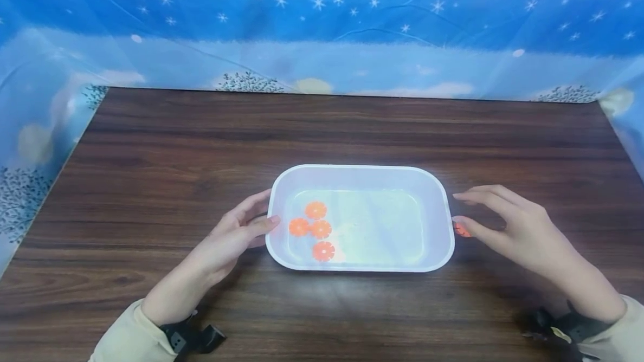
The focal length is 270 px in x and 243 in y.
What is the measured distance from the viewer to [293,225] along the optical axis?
1.380 ft

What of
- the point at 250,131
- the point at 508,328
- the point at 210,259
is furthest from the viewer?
the point at 250,131

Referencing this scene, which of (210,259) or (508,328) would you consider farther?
(508,328)

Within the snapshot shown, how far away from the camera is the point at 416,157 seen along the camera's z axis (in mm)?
474

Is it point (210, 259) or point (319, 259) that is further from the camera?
point (319, 259)

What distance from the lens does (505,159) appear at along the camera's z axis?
46.7 centimetres

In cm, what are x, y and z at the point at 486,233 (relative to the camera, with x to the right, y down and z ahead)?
(18.8, 6.7, 30.1)

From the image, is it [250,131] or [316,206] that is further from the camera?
[250,131]

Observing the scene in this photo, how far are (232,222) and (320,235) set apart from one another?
136mm

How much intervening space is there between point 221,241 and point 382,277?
23.2 cm

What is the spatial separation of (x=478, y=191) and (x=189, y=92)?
1.801ft

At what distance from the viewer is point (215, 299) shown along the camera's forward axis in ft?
1.230

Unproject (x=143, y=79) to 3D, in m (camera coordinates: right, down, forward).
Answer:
(-0.342, -0.216, 0.540)

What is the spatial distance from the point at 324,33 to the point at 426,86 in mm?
221

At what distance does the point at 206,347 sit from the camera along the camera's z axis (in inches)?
12.73

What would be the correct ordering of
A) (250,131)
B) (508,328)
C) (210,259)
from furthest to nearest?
(250,131) → (508,328) → (210,259)

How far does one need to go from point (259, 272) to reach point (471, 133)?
18.03 inches

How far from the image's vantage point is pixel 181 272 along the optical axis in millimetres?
287

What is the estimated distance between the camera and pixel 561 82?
0.503m

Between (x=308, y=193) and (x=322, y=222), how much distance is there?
0.055 meters

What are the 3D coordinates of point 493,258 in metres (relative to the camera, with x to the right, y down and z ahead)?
(0.255, 0.128, 0.391)

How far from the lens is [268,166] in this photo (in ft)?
1.542

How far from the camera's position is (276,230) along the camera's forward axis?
0.406 m
